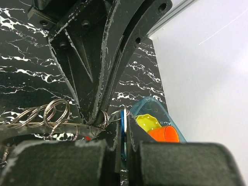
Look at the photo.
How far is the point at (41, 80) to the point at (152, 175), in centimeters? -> 42 cm
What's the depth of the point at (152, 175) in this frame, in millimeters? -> 29 mm
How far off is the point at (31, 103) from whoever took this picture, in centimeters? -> 35 cm
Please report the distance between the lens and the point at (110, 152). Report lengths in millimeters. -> 42 mm
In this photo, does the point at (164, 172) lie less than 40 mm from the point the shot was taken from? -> Yes
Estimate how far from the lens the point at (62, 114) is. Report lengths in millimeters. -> 383 mm
